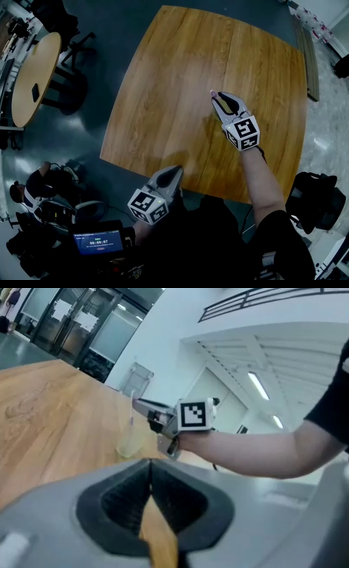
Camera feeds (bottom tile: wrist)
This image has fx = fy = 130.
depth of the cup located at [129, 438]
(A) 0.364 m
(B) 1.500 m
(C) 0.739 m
(A)

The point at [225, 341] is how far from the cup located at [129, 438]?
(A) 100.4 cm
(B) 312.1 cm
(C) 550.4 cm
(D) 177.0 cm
(B)

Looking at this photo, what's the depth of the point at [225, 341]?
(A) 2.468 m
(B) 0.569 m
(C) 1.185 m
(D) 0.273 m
(A)

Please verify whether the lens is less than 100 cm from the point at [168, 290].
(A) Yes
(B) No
(B)

